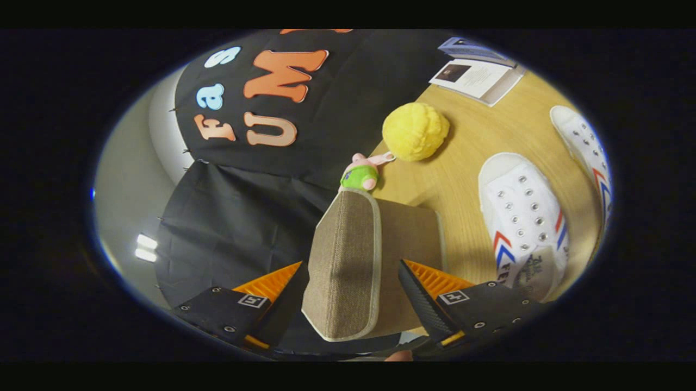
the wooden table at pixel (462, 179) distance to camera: 24.6 cm.
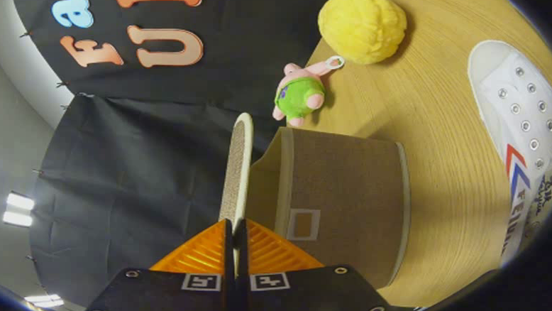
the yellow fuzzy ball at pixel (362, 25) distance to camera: 24.0 cm.
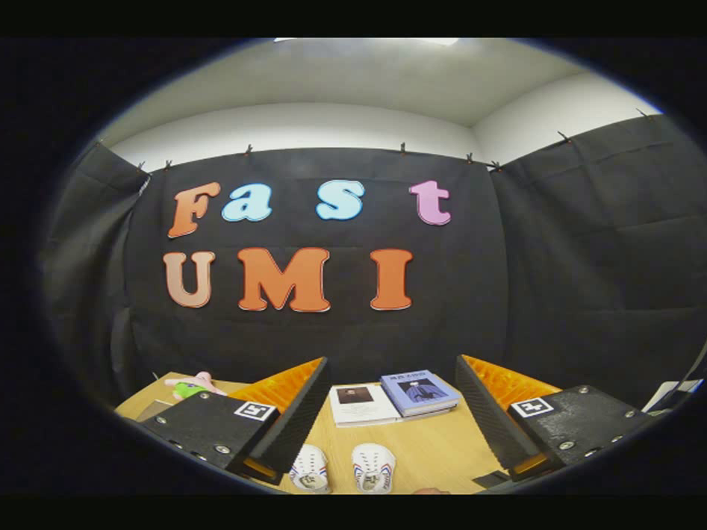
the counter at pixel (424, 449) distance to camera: 42.5 cm.
